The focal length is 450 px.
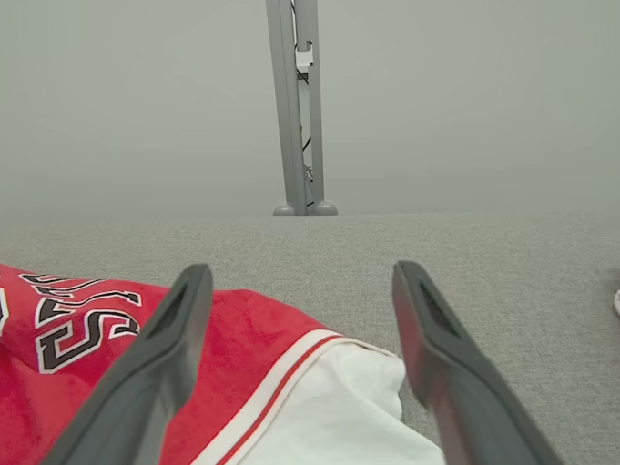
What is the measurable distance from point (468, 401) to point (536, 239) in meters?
0.380

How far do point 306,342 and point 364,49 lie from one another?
53.5 centimetres

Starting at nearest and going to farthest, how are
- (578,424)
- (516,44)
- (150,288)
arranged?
(578,424) → (150,288) → (516,44)

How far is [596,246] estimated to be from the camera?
0.397 metres

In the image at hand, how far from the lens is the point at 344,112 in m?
0.708

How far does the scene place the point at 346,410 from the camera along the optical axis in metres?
0.225

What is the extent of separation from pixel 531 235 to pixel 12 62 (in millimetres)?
773

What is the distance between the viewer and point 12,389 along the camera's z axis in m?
0.248

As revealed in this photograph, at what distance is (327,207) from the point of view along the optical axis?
2.577 ft

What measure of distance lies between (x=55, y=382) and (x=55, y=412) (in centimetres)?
2.1

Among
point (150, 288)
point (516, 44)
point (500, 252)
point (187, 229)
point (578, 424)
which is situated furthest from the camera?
point (516, 44)

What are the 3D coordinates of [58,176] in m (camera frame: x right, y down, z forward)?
(-0.444, -0.098, 0.779)

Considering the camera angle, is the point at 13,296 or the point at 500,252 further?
the point at 500,252

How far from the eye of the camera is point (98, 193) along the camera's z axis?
0.791m

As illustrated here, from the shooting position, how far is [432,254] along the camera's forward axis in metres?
0.391

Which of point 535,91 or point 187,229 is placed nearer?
point 187,229

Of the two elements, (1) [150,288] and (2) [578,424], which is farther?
(1) [150,288]

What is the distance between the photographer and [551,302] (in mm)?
327

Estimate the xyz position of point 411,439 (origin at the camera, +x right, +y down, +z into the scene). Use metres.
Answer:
(0.049, 0.100, 0.219)

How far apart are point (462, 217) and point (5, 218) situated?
0.816 metres

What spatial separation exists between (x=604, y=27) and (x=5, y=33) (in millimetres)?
870

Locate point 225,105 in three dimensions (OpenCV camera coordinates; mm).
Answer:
(-135, -201, 707)

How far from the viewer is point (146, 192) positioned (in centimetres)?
78.4
